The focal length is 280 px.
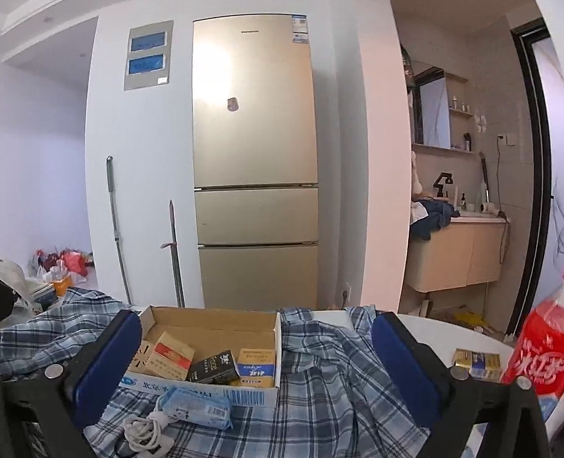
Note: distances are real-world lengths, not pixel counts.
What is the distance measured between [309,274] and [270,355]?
2.769 feet

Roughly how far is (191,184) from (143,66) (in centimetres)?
88.9

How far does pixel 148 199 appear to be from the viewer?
1.585 m

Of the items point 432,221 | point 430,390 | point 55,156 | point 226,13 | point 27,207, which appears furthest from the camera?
point 55,156

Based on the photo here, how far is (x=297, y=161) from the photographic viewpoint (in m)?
1.116

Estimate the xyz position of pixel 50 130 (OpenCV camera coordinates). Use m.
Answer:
(-2.631, -1.180, 2.202)

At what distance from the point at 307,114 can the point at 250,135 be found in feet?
0.837

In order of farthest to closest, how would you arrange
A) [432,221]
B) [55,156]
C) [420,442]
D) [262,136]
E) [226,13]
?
[55,156], [226,13], [432,221], [262,136], [420,442]

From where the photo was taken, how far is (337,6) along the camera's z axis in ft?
4.109

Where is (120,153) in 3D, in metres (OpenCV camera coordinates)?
(-1.029, -0.496, 1.513)

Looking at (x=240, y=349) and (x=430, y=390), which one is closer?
(x=430, y=390)

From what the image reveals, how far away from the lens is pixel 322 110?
1584mm

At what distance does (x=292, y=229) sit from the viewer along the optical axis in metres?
1.162

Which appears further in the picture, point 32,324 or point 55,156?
point 55,156

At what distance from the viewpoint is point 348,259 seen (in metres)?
1.547

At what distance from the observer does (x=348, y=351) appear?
345 mm

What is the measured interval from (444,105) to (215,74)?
5.163ft

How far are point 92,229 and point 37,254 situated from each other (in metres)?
1.385

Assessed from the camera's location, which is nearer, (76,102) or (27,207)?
(27,207)

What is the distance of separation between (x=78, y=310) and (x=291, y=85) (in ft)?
3.588

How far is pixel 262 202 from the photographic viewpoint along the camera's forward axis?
1.133 m

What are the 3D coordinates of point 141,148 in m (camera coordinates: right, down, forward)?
(-0.874, -0.513, 1.521)

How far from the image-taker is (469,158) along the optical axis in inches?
65.16
